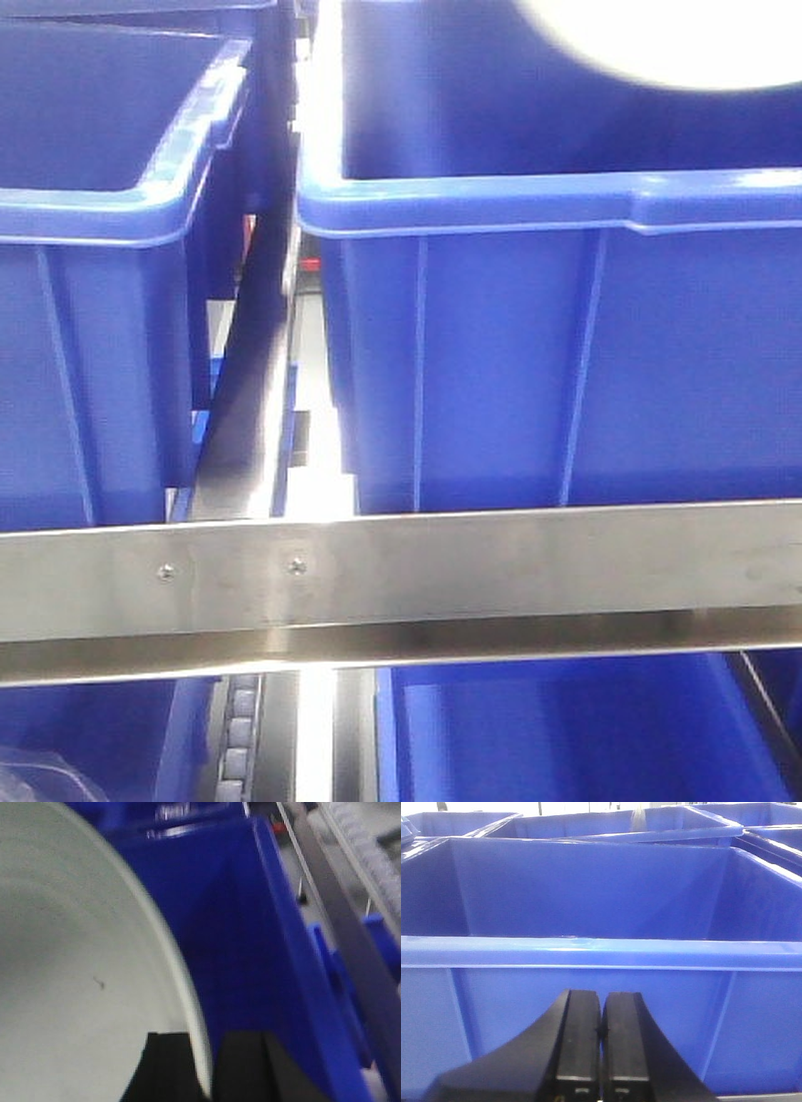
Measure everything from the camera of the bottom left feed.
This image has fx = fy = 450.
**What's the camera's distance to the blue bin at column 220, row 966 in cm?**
Roughly 56.7 cm

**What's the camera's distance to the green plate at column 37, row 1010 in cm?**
Roughly 17.5 cm

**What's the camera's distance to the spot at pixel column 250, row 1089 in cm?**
Roughly 9.4 cm

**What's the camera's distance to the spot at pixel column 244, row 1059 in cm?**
Roughly 10.3 cm

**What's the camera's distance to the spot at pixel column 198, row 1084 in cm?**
Roughly 9.5 cm

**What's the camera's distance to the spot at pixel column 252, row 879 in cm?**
Roughly 50.5 cm

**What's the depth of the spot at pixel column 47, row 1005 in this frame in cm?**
Roughly 17.3 cm

